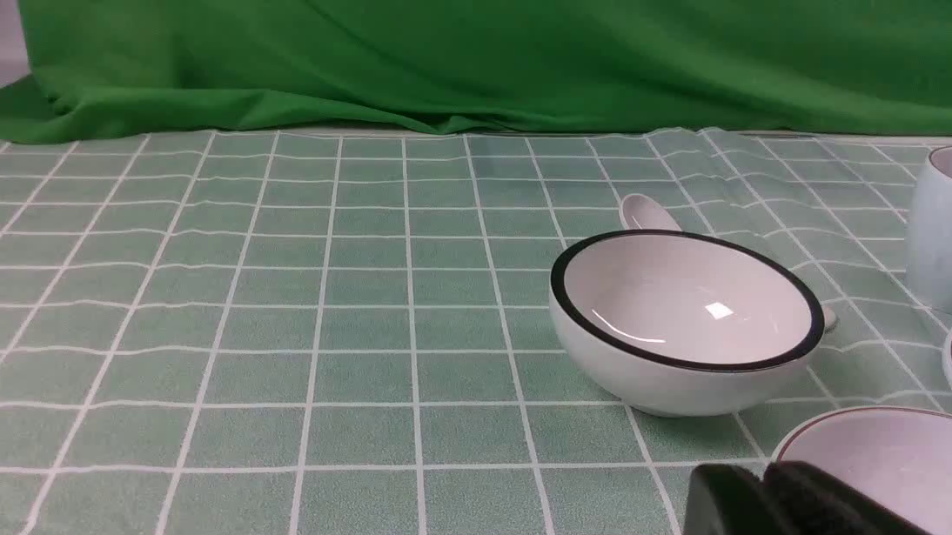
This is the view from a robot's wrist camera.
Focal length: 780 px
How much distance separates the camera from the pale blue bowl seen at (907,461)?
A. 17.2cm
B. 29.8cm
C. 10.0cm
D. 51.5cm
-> B
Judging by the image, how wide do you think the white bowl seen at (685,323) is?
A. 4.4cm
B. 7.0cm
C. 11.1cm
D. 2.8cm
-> C
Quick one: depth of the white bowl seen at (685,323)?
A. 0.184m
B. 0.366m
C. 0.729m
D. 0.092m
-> B
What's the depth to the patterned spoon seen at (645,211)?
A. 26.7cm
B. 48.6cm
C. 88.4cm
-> B
